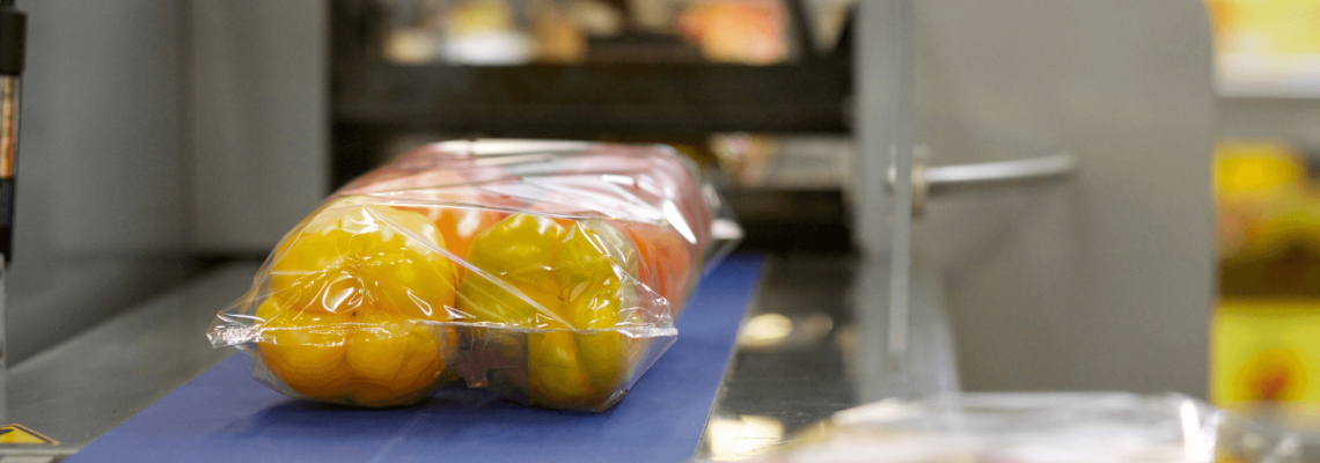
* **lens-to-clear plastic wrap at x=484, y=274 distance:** 601 mm
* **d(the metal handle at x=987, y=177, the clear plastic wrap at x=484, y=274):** 470 mm
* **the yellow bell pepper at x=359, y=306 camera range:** 591 mm
